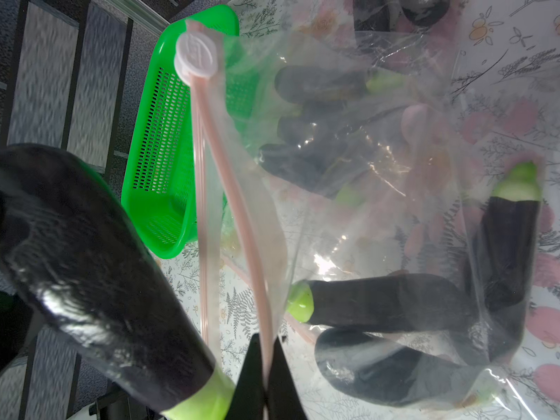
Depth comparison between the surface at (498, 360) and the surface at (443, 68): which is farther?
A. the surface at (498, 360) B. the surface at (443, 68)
B
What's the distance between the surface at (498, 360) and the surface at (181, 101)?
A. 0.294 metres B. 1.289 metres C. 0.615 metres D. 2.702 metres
C
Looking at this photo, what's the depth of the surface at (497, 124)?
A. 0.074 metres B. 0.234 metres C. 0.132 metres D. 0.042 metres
B
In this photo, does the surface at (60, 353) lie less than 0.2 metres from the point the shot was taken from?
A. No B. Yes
A
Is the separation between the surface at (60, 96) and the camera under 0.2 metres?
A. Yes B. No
B
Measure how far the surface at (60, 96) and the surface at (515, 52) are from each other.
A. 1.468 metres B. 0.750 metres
B
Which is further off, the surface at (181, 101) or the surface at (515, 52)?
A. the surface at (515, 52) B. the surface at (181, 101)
B
